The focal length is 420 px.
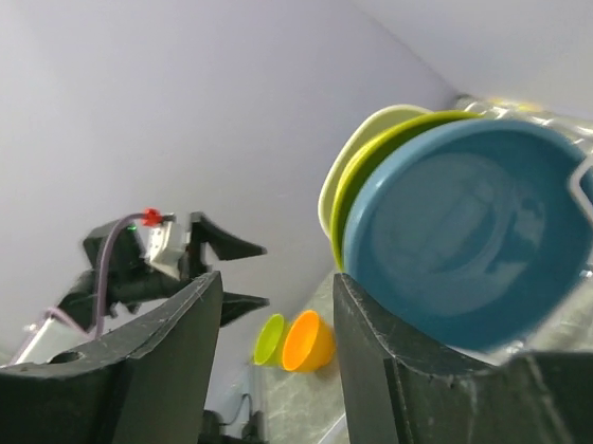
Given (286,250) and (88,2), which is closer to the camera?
(88,2)

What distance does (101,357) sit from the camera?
72 mm

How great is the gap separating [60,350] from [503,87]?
751 mm

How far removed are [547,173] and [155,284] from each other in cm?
49.1

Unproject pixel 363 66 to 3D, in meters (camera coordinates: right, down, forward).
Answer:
(0.129, -0.299, 0.802)

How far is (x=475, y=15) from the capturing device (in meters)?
0.465

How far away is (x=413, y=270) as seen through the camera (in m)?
0.221

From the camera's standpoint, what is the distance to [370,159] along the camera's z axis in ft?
0.637

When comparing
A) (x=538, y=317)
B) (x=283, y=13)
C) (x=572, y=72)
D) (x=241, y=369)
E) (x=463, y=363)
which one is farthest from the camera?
(x=241, y=369)

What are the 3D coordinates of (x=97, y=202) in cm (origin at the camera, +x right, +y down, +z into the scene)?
(-40.6, -4.0, 84.4)

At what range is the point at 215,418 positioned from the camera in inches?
29.36

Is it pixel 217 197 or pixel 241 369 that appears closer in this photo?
pixel 217 197

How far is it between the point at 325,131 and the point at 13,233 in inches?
26.67

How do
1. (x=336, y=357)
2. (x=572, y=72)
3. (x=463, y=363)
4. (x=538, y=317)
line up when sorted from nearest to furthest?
(x=463, y=363), (x=538, y=317), (x=572, y=72), (x=336, y=357)

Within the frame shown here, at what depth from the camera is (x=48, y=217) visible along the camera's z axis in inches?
33.23

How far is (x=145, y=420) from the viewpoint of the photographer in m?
0.074

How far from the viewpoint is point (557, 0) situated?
1.115 feet

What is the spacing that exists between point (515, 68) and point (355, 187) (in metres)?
0.448

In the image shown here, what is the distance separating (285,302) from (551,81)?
683 mm

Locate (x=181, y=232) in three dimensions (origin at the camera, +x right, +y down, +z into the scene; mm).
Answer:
(-141, 12, 508)

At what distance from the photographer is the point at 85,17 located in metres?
0.723

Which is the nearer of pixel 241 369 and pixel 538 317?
pixel 538 317

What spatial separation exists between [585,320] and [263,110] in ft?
2.051
